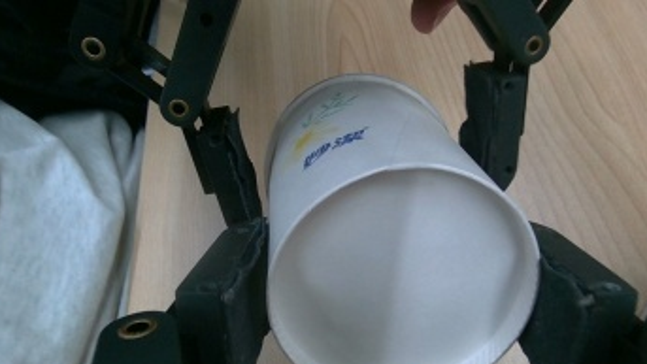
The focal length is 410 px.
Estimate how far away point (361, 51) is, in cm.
25.3
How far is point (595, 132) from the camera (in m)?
0.21
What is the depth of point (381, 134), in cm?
8.0
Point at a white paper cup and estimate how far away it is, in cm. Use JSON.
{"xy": [400, 285], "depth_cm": 7.9}
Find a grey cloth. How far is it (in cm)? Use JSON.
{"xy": [46, 174], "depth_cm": 20.9}
